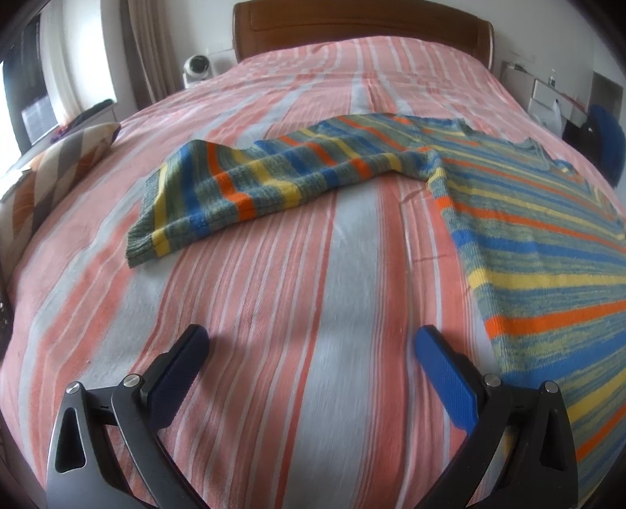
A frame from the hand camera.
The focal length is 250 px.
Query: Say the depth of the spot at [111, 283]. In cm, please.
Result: About 11.5 centimeters
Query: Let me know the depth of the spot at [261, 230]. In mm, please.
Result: About 137 millimeters
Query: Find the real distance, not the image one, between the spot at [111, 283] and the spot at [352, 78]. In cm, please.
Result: About 69.2 centimeters
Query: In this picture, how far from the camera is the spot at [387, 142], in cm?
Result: About 21.1 centimeters
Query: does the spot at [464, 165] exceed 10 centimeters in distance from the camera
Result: Yes
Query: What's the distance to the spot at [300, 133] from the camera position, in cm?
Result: About 23.2 centimeters
